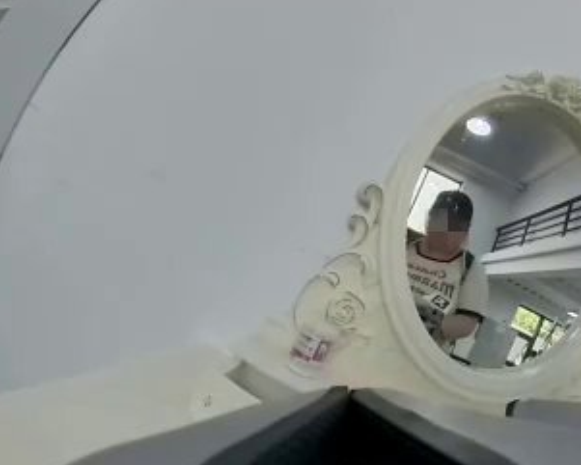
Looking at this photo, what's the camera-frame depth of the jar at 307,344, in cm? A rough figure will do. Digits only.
38
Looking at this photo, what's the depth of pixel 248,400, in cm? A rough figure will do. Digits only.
30
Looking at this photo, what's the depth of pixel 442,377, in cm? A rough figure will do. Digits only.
42
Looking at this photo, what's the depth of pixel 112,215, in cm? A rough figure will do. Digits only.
68
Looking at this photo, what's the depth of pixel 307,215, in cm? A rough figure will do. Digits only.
56
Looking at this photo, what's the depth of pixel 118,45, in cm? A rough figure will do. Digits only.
80
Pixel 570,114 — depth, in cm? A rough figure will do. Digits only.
43
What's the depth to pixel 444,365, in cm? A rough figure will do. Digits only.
42
